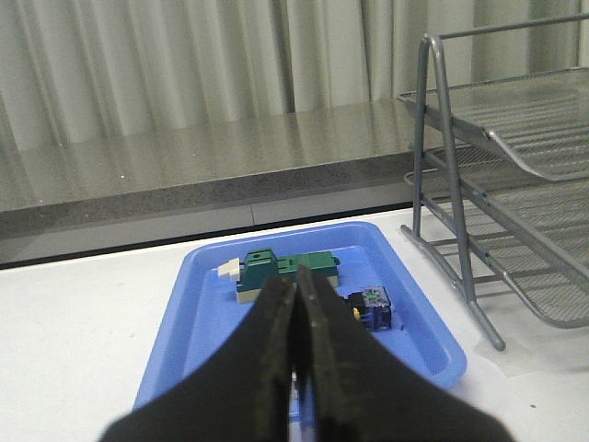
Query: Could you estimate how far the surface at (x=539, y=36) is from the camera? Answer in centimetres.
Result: 127.0
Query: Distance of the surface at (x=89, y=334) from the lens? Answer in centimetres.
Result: 51.4
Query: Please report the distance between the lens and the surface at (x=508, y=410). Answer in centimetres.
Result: 33.7
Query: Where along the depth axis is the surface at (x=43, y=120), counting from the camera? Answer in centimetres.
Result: 124.8
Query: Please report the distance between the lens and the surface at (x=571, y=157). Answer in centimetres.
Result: 37.3
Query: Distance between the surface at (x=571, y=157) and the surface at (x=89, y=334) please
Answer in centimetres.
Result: 51.4
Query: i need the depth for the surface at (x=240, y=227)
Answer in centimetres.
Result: 73.9
